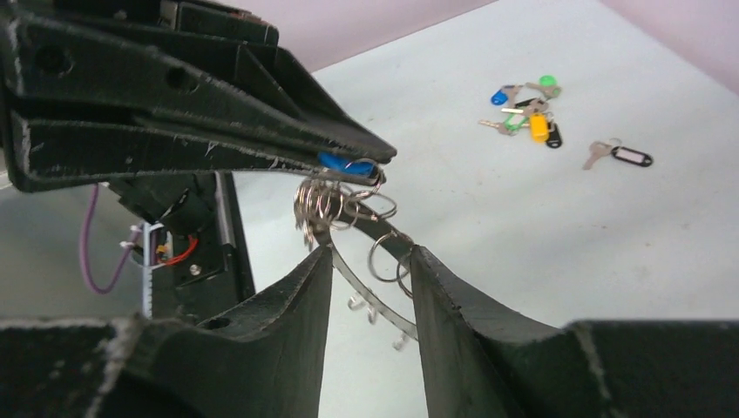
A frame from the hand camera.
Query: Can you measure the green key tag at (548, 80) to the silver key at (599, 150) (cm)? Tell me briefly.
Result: roughly 14.7 centimetres
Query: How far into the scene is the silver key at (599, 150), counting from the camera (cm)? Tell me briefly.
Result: Roughly 50.2 centimetres.
